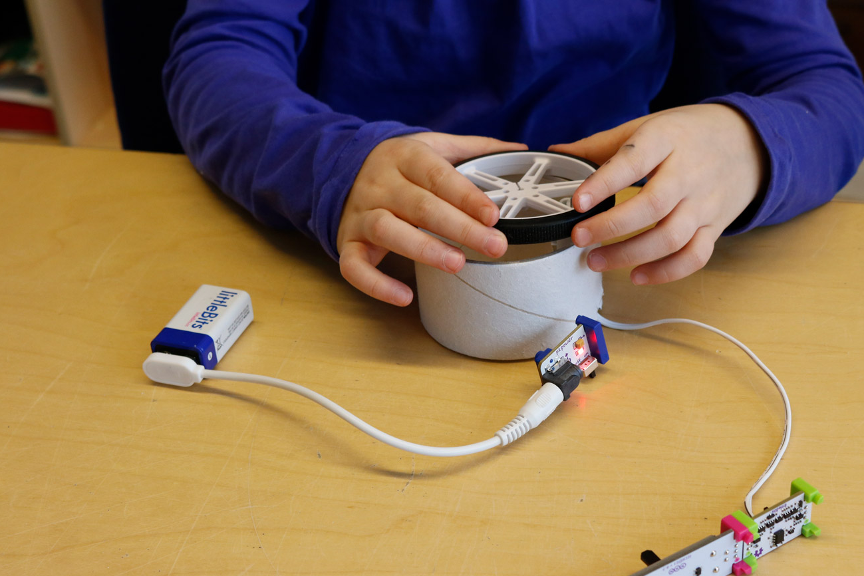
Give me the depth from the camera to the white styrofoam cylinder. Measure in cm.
49.1 cm
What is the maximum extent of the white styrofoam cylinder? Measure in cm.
7.4 cm
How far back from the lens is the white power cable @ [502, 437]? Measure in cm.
46.1 cm
